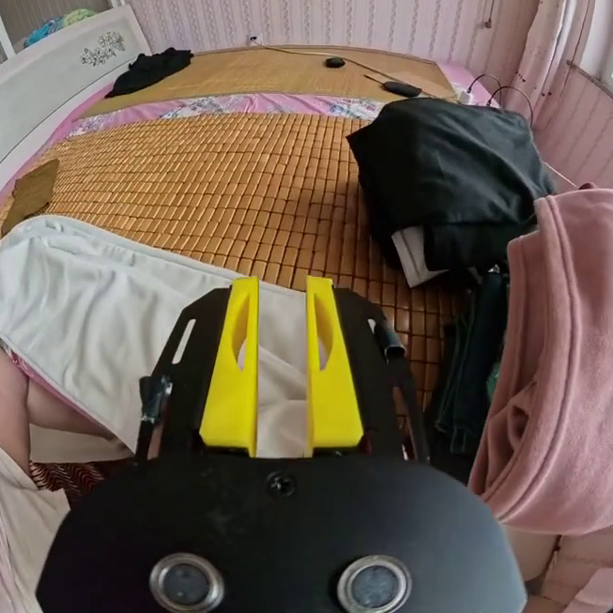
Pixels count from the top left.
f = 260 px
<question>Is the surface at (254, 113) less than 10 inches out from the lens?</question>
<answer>No.</answer>
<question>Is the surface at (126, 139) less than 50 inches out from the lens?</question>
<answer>Yes.</answer>
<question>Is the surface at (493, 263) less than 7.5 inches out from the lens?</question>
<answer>No.</answer>
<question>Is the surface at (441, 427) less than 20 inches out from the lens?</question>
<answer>Yes.</answer>
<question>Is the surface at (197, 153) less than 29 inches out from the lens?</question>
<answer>Yes.</answer>
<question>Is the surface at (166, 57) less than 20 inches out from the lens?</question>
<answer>No.</answer>
